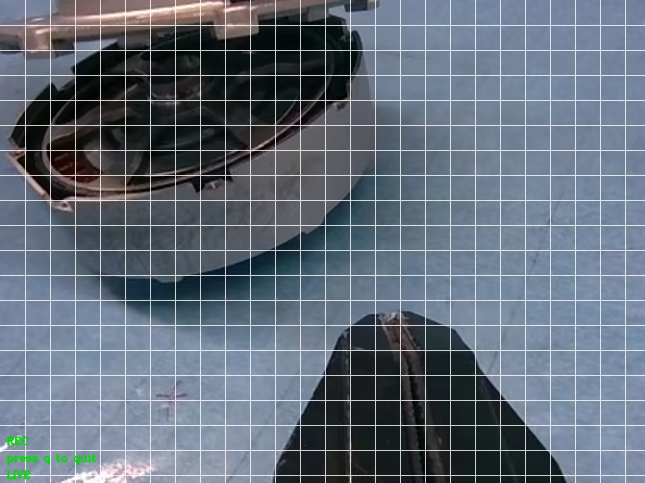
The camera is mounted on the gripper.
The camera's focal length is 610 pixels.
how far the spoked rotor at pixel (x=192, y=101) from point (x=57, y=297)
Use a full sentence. The actual distance between the spoked rotor at pixel (x=192, y=101) and point (x=57, y=297) is close to 65 millimetres.
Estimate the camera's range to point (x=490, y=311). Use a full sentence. Judging by eye, point (x=490, y=311) is 135 millimetres from the camera.
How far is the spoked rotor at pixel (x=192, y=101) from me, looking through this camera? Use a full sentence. The depth of the spoked rotor at pixel (x=192, y=101) is 154 millimetres.
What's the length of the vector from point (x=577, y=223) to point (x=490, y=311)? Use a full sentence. Between point (x=577, y=223) and point (x=490, y=311), the distance is 35 millimetres.
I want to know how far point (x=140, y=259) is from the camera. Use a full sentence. The camera depth at point (x=140, y=259) is 143 millimetres.
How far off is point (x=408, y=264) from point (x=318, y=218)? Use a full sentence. A straight line from point (x=318, y=218) to point (x=408, y=264) would be 24 millimetres long.
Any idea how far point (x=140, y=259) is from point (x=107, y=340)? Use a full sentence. Going straight from point (x=140, y=259) to point (x=107, y=340) covers 24 millimetres.
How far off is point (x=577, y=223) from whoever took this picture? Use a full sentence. Judging by eye, point (x=577, y=223) is 149 millimetres from the camera.
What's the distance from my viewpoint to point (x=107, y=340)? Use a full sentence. Looking through the camera, point (x=107, y=340) is about 150 millimetres away.
